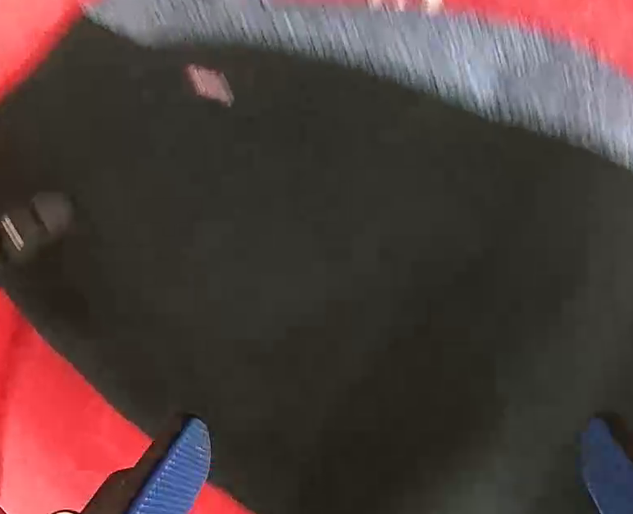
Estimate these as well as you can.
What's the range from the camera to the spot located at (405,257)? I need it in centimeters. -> Roughly 17.6 cm from the viewpoint.
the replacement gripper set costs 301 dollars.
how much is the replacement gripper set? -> 301 dollars
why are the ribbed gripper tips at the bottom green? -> they're blue, not green
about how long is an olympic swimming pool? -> an olympic pool is 50 metres long.
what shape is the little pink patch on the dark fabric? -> a slanted rectangle
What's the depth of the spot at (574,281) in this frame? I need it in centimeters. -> Its depth is about 15.2 cm.
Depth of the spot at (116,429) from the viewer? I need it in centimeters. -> Its depth is about 22.3 cm.
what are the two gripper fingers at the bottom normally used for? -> they're used for grabbing and holding things.
